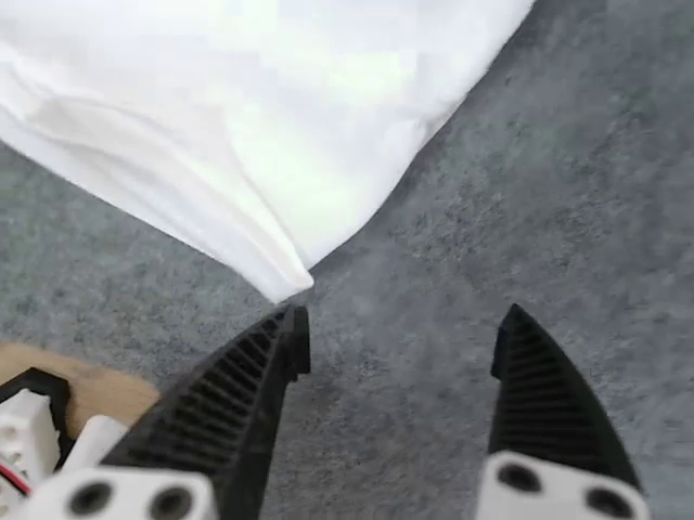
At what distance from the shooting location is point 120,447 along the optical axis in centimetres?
8.2

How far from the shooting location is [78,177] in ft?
0.512

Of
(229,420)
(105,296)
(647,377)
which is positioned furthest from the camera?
(647,377)

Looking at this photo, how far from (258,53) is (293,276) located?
0.237ft

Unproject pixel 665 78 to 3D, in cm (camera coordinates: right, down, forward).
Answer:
(11.1, -6.0, 16.9)

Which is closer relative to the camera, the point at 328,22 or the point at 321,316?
the point at 328,22

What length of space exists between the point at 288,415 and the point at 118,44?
14.0cm

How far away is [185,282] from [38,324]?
52 millimetres

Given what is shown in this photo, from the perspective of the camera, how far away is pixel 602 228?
186mm

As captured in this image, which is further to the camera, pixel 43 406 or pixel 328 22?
pixel 43 406

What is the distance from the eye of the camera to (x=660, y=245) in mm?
192

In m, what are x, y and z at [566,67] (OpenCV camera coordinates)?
(0.074, -0.062, 0.164)

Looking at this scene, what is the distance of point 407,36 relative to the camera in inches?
6.04

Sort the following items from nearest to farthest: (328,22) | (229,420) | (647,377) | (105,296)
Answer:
(229,420)
(328,22)
(105,296)
(647,377)

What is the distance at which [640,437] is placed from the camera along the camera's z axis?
0.224 m

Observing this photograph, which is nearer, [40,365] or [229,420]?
[229,420]

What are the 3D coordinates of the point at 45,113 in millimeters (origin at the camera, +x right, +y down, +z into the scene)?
(-89, -42, 149)

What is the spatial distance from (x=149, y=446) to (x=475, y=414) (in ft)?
0.515

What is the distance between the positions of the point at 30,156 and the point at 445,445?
188 millimetres

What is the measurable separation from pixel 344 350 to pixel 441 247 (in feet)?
0.175

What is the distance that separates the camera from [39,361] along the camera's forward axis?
0.577 feet

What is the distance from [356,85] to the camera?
157mm

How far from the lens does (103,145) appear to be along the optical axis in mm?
154
